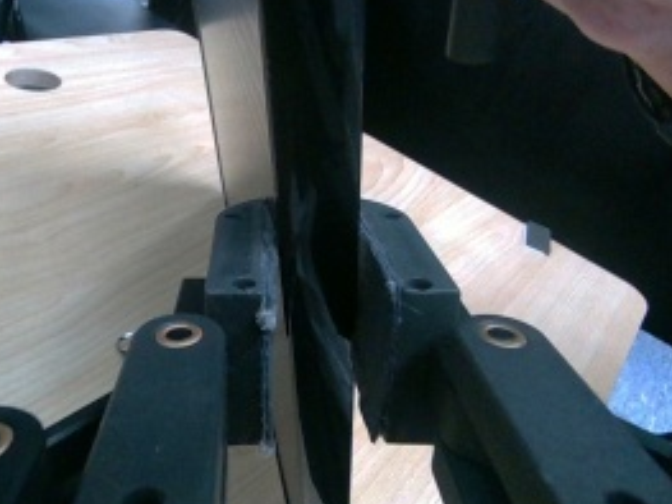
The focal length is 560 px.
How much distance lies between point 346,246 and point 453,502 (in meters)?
0.037

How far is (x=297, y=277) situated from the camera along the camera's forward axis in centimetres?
8.5

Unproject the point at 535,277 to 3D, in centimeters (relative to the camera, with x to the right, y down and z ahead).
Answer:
(15.4, 2.0, 46.2)

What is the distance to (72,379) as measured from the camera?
0.254 metres

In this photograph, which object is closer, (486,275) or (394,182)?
(486,275)

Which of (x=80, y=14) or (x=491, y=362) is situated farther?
(x=80, y=14)

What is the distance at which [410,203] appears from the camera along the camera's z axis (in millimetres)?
498

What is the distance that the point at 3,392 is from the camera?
0.237 m

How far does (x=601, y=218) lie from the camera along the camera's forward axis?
121.7 cm

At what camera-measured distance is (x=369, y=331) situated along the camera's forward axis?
0.087 metres

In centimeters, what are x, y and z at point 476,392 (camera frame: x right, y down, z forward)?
(1.6, 1.6, 6.9)

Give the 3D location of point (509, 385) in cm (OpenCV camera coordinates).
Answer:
(1.9, 1.5, 6.7)

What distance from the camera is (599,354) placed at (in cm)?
40.7

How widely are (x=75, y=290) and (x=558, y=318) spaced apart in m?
0.332

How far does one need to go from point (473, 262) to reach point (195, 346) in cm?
40.3

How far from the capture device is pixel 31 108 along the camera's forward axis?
432 mm

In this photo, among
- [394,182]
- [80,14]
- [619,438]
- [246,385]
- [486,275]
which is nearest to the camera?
[619,438]

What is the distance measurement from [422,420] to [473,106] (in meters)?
1.284

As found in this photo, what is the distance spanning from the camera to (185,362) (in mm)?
67

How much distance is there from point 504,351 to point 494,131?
1278 millimetres

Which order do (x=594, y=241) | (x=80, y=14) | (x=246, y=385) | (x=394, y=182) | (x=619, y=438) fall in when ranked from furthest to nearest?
(x=594, y=241), (x=80, y=14), (x=394, y=182), (x=246, y=385), (x=619, y=438)

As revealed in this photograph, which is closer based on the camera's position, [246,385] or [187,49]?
[246,385]

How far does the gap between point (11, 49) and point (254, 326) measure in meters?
0.567
